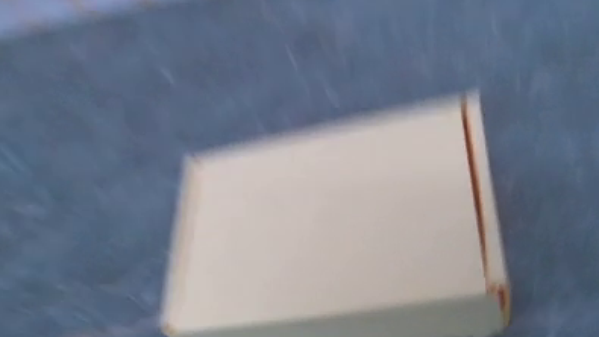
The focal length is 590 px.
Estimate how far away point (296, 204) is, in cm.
29.3
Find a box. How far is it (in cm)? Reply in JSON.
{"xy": [346, 236], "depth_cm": 27.4}
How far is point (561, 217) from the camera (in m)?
0.278
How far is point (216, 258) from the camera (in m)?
0.285
